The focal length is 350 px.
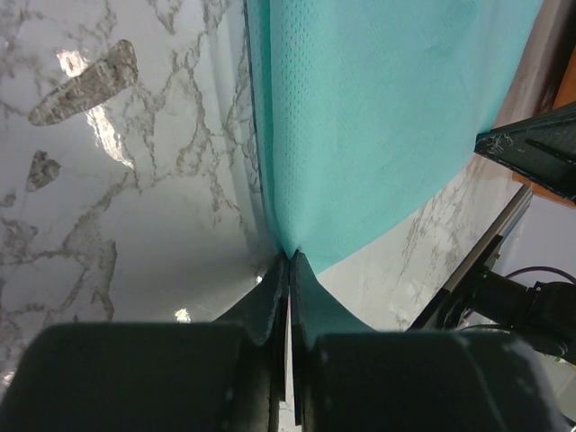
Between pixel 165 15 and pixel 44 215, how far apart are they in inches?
2.13

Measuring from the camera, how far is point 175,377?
0.101 feet

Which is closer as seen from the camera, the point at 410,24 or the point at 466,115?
the point at 410,24

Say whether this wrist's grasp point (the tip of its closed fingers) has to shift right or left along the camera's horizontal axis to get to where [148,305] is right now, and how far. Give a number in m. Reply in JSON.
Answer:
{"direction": "left", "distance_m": 0.044}

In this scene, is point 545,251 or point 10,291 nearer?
point 10,291

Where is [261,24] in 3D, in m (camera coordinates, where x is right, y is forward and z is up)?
(-0.009, 0.100, 0.055)

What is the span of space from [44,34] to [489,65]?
0.793 feet

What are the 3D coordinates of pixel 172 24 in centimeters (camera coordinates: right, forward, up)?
(-2.9, 8.4, 4.6)

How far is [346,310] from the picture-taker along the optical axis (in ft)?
0.287

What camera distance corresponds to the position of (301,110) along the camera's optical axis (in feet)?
0.377

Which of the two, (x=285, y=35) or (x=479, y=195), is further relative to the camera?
(x=479, y=195)

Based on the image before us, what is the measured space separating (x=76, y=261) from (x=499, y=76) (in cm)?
27.7

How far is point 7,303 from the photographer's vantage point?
81 millimetres

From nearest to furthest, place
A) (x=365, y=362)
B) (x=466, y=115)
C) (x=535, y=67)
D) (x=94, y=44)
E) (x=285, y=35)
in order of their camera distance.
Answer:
(x=365, y=362), (x=94, y=44), (x=285, y=35), (x=466, y=115), (x=535, y=67)

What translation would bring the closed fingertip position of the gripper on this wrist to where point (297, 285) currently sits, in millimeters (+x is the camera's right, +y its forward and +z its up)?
(3, -44, -2)

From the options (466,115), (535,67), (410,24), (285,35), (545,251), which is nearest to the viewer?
(285,35)

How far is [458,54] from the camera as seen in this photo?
0.184 meters

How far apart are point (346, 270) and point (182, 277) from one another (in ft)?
0.362

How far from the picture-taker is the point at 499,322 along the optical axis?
1.536 feet

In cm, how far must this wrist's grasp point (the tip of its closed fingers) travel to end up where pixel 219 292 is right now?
3.3

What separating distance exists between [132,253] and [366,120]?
105 mm

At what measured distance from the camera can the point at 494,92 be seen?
0.247 metres

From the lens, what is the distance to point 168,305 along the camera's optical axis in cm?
11.6

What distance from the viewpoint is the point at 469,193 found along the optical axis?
338mm

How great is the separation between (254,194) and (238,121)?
1.10 inches

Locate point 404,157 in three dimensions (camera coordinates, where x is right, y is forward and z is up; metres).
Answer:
(0.059, 0.186, 0.032)

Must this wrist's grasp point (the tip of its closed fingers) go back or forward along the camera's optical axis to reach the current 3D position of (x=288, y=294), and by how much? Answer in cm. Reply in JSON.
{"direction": "back", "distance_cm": 4.3}
